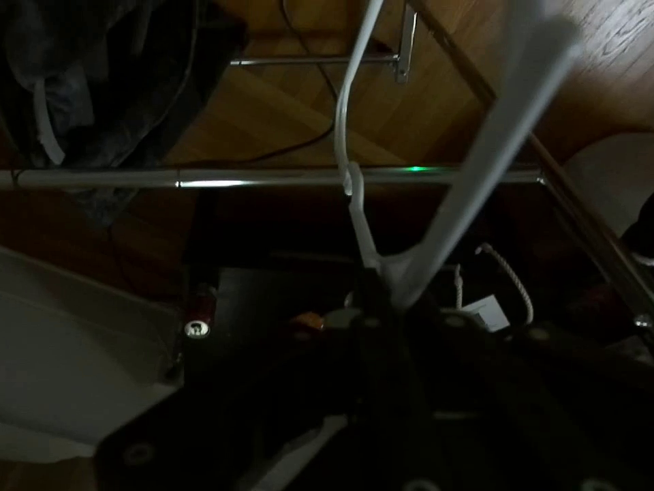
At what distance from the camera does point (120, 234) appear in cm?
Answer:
156 centimeters.
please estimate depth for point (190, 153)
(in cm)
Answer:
140 centimeters.
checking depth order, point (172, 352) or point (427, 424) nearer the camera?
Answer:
Point (427, 424).
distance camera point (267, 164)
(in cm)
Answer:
144 centimeters.
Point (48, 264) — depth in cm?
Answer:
160 centimeters.
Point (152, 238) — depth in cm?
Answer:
158 centimeters.
